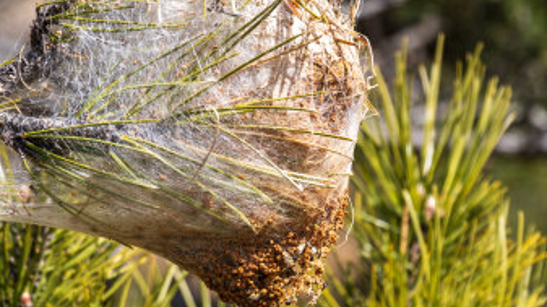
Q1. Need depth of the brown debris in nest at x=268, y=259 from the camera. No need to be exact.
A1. About 64 cm from the camera.

